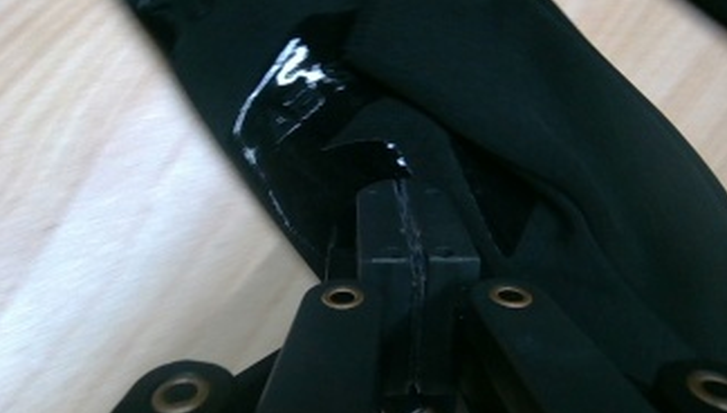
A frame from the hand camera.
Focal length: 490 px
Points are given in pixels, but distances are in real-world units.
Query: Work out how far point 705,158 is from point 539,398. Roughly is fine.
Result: Around 12 cm.
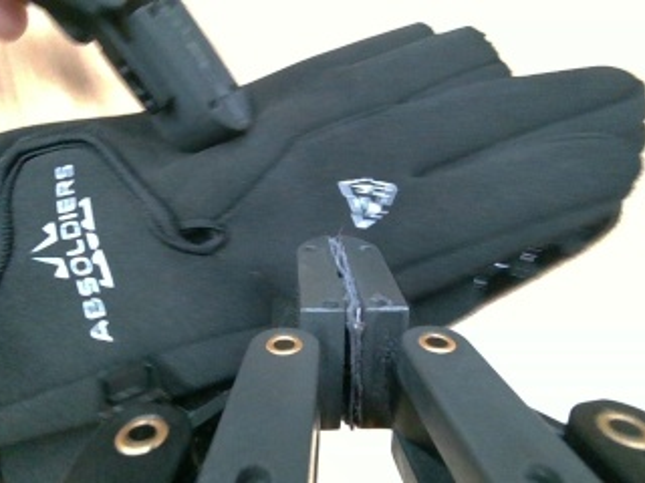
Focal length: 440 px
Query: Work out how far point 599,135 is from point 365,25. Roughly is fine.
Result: Around 11 cm.
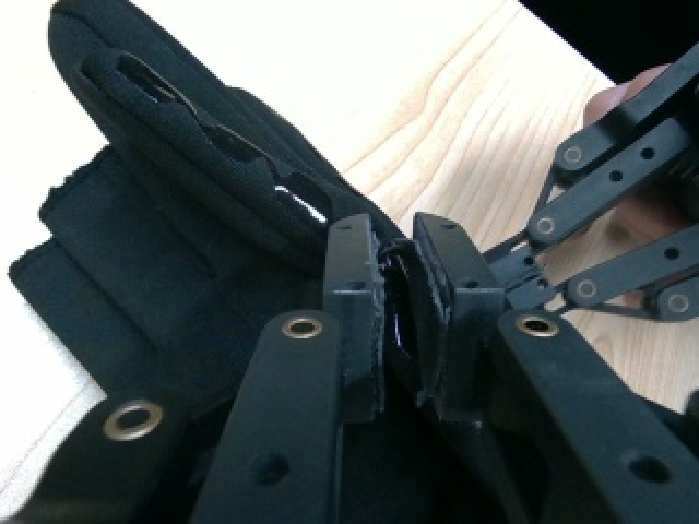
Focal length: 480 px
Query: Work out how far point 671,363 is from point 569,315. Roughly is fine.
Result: Around 6 cm.
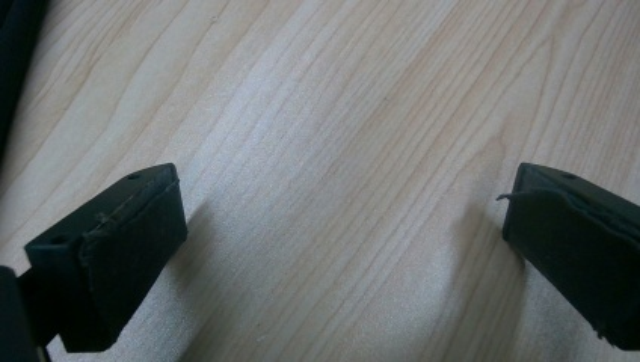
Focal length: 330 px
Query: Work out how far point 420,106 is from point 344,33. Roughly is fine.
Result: Around 4 cm.
